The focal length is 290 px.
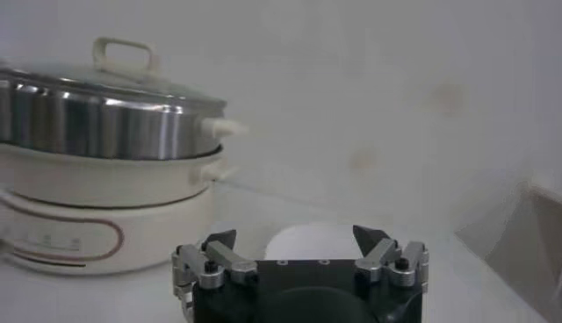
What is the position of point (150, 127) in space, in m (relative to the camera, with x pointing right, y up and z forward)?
(-0.145, 0.043, 0.315)

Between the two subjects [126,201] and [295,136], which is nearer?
[126,201]

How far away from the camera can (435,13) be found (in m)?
0.62

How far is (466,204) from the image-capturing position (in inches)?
27.09

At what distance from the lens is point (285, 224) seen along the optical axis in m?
0.57

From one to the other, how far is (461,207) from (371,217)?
0.22 metres

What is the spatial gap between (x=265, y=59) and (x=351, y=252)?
0.48m

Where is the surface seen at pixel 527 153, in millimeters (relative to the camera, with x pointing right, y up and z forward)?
(553, 31, 648)

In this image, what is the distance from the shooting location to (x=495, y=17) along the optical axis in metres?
0.60

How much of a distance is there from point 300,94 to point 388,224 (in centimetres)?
36.9

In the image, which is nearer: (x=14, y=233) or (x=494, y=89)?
(x=14, y=233)

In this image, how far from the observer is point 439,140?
0.67m

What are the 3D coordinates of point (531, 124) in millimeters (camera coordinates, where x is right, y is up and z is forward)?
(551, 95, 635)

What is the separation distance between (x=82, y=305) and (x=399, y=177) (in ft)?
2.10

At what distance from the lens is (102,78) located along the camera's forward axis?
0.33 metres

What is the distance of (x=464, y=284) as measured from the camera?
46.8 centimetres

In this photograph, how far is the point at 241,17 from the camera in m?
0.69

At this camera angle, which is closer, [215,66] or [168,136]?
[168,136]

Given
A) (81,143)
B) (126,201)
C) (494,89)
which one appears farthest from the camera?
(494,89)

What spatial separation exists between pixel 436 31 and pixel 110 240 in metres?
0.72

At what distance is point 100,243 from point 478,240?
784 millimetres

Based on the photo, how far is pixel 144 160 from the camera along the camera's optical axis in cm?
31.7

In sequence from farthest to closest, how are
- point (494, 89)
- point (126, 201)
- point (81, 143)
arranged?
point (494, 89) → point (126, 201) → point (81, 143)
